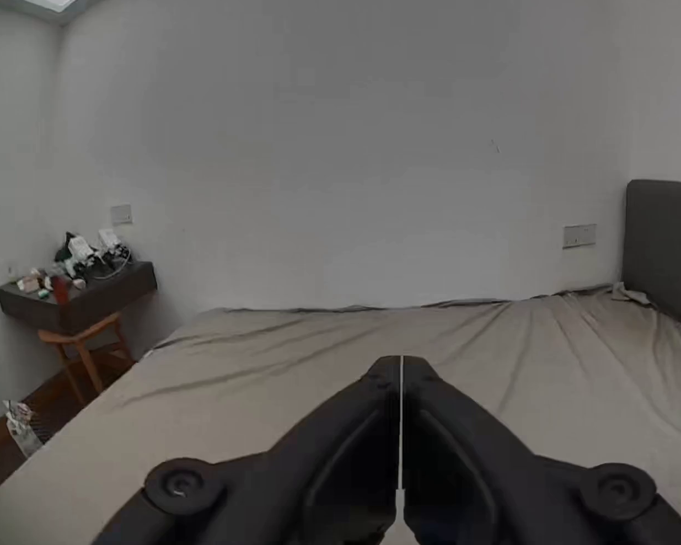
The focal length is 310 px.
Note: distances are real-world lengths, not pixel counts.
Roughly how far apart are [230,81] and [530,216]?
1378 millimetres

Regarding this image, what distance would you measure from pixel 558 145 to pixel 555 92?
22.9 centimetres

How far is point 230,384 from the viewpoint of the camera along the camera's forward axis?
2.912ft

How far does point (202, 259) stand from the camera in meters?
1.396

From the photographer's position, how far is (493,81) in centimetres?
94.1

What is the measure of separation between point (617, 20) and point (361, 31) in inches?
47.71

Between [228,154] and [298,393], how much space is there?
3.167 feet

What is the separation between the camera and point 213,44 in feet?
3.544

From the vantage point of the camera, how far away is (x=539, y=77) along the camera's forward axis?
89.3 cm

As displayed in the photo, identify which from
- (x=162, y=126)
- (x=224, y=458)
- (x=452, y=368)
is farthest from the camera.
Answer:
(x=162, y=126)

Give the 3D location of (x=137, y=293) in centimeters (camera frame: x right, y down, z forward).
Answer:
(-99.3, 13.2, 135.2)

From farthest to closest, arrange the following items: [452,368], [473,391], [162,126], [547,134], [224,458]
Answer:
1. [162,126]
2. [547,134]
3. [452,368]
4. [473,391]
5. [224,458]

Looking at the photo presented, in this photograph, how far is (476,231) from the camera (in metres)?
1.139

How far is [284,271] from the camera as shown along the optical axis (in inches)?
52.45

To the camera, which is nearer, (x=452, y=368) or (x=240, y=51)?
(x=452, y=368)

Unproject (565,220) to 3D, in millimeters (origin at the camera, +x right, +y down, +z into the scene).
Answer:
(923, -191, 1054)

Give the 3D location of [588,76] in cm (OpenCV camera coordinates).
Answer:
(100.6, -80.1, 83.3)

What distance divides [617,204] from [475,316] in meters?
0.836

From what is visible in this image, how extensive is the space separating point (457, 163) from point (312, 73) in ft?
2.204

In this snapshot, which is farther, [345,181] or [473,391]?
[345,181]

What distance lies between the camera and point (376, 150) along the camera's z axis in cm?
111.3

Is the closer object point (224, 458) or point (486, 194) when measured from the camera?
point (224, 458)

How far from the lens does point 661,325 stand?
693 millimetres
